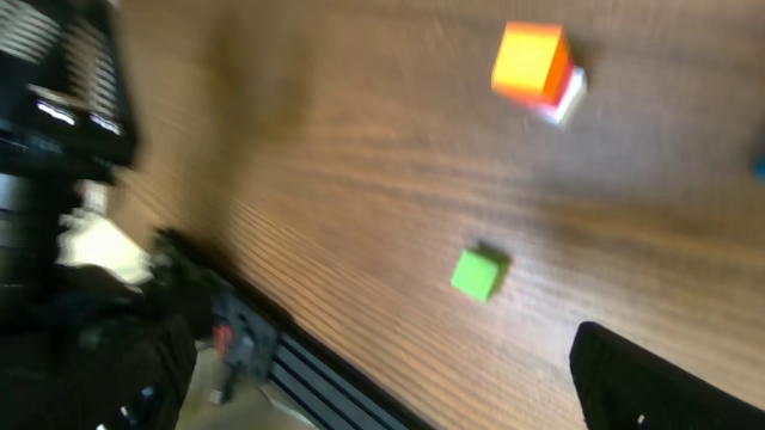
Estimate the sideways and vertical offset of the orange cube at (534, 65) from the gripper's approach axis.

7.3 cm to the right, 5.0 cm up.

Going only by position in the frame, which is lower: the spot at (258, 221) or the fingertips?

The fingertips.

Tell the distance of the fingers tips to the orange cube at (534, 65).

Approximately 15.9 cm.

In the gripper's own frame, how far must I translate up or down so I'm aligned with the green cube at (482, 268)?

7.3 cm down.

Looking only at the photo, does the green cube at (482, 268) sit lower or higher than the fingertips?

Higher.

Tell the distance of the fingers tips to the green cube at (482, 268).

Approximately 16.5 cm.

